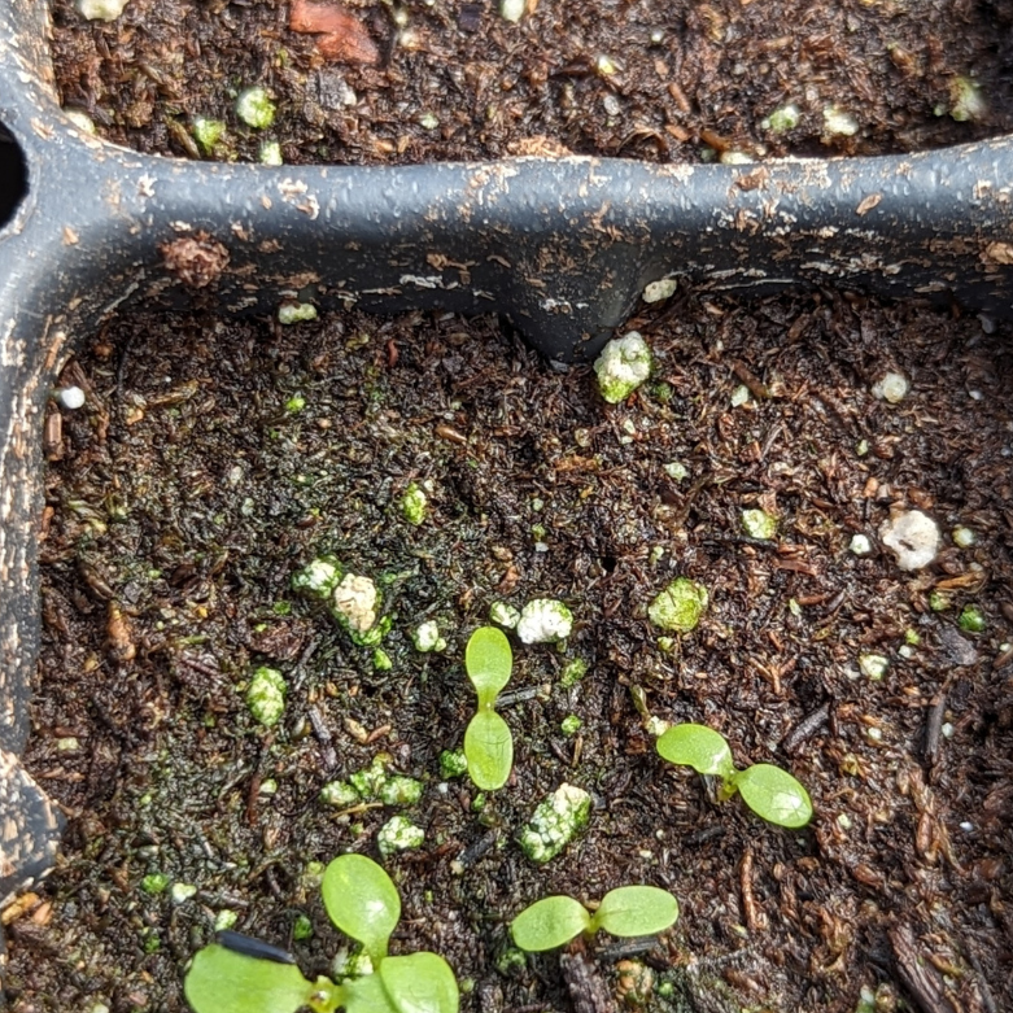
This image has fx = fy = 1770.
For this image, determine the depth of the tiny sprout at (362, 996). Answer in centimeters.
Roughly 7.5 cm
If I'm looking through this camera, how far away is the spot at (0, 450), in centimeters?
Roughly 7.7 cm
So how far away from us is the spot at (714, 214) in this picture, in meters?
Roughly 0.078 m
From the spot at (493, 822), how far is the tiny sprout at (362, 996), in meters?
Roughly 0.010 m
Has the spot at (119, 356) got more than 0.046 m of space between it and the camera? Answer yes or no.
Yes
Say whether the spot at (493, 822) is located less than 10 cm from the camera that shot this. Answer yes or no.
Yes
